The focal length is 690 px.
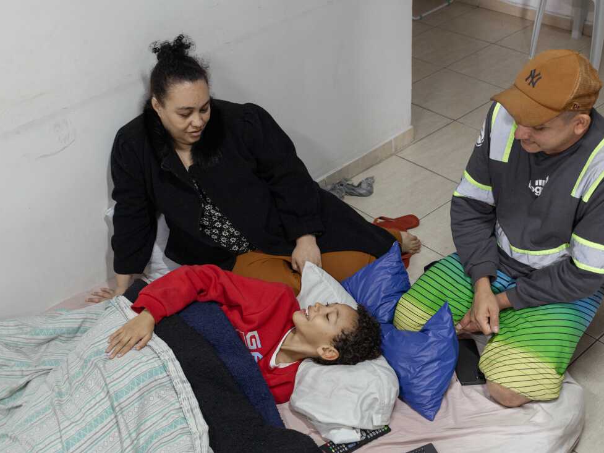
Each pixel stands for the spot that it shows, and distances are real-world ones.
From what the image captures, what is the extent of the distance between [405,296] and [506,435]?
1.71ft

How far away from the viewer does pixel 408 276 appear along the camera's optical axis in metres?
2.55

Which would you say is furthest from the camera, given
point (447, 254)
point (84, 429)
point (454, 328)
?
point (447, 254)

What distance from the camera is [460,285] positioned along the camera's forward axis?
2141 millimetres

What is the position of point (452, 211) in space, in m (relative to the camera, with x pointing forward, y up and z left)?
(2.13, 0.05, -0.46)

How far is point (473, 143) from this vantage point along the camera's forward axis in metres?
3.26

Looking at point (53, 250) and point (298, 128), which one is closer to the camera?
point (53, 250)

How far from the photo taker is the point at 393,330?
2079 millimetres

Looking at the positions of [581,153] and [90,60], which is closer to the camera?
[581,153]

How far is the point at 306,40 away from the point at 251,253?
33.8 inches

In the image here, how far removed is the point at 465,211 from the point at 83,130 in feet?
4.00

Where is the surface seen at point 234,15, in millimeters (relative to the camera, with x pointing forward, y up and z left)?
(2352, 719, 230)

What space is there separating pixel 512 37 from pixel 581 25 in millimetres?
382

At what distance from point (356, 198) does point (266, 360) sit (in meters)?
1.15

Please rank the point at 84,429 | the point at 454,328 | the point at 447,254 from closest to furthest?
the point at 84,429, the point at 454,328, the point at 447,254

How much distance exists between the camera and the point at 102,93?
2159 mm

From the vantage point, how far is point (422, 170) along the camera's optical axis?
3.12m

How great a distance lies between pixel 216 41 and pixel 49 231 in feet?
2.78

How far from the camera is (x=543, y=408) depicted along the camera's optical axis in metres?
1.89

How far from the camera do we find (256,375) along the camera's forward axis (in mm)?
1910

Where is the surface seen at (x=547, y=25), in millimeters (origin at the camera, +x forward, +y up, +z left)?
(4193, 1220, -1486)

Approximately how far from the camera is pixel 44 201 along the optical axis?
2.22m

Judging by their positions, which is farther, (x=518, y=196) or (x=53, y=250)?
(x=53, y=250)
